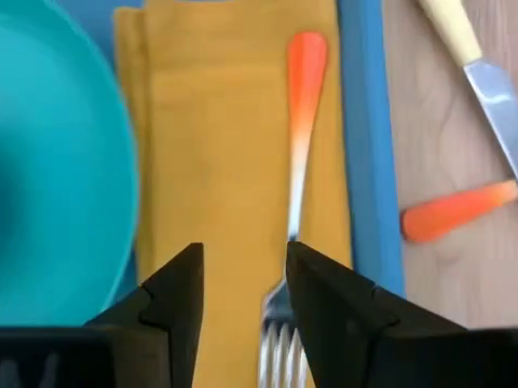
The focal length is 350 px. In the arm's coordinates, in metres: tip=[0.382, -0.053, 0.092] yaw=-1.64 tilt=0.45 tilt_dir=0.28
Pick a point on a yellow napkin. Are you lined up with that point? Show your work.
Yellow napkin: pixel (202, 64)
Spot straight below the gripper: (254, 238)
Error right in the picture: about -0.029 m
Error up in the picture: about 0.098 m
Picture right, in the arm's axes = (cos(yaw), sin(yaw)) = (cos(-1.64), sin(-1.64)) = (-0.069, -0.998)
Picture up, in the arm's axes = (-sin(yaw), cos(yaw)) = (0.998, -0.069)
Move = error right * picture right + error up * picture up = -0.029 * (-0.069, -0.998) + 0.098 * (0.998, -0.069) = (0.100, 0.022) m
New position = tip + move = (0.382, -0.053) + (0.100, 0.022) = (0.482, -0.031) m
Length of the move = sqrt(0.100^2 + 0.022^2) = 0.102 m
Lined up (within 0.02 m)? 0.102 >= 0.02, so no
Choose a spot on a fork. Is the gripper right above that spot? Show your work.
Fork: pixel (281, 355)
Spot straight below the gripper: (254, 238)
Error right in the picture: about 0.014 m
Error up in the picture: about -0.063 m
Picture right, in the arm's axes = (cos(yaw), sin(yaw)) = (cos(-1.64), sin(-1.64)) = (-0.069, -0.998)
Picture up, in the arm's axes = (-sin(yaw), cos(yaw)) = (0.998, -0.069)
Move = error right * picture right + error up * picture up = 0.014 * (-0.069, -0.998) + (-0.063) * (0.998, -0.069) = (-0.064, -0.010) m
New position = tip + move = (0.382, -0.053) + (-0.064, -0.010) = (0.318, -0.063) m
Length of the move = sqrt((-0.064)^2 + (-0.010)^2) = 0.065 m
Lined up (within 0.02 m)? 0.065 >= 0.02, so no
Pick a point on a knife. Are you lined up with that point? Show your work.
Knife: pixel (487, 77)
Spot straight below the gripper: (254, 238)
Error right in the picture: about 0.121 m
Error up in the picture: about 0.085 m
Picture right, in the arm's axes = (cos(yaw), sin(yaw)) = (cos(-1.64), sin(-1.64)) = (-0.069, -0.998)
Picture up, in the arm's axes = (-sin(yaw), cos(yaw)) = (0.998, -0.069)
Move = error right * picture right + error up * picture up = 0.121 * (-0.069, -0.998) + 0.085 * (0.998, -0.069) = (0.076, -0.127) m
New position = tip + move = (0.382, -0.053) + (0.076, -0.127) = (0.458, -0.180) m
Length of the move = sqrt(0.076^2 + (-0.127)^2) = 0.148 m
Lined up (within 0.02 m)? 0.148 >= 0.02, so no
